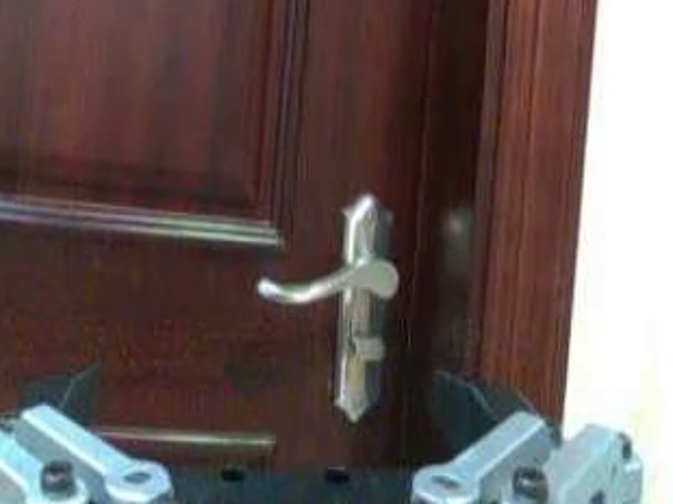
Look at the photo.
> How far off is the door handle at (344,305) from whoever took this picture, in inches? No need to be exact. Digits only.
23
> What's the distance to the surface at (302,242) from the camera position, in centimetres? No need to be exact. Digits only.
60
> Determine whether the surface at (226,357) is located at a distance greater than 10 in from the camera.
Yes.
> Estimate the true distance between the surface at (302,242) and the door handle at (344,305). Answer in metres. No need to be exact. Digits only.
0.05
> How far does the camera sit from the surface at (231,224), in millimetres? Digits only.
577
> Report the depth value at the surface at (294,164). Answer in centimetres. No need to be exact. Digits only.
59
